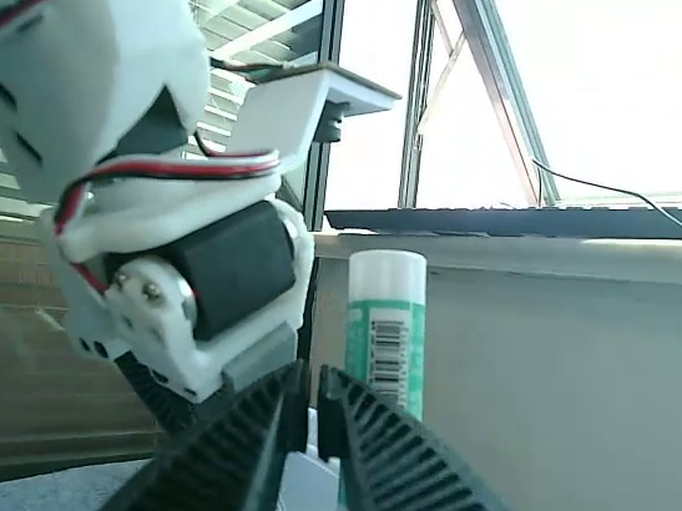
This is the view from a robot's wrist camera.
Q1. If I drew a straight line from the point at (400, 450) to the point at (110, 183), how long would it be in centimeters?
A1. 8.2 centimetres

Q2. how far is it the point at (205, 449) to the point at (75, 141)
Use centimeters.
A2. 6.9 centimetres

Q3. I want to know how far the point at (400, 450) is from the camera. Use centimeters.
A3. 9.5 centimetres

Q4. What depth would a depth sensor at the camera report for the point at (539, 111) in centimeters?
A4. 93.6 centimetres

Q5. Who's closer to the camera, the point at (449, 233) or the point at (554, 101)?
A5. The point at (449, 233)

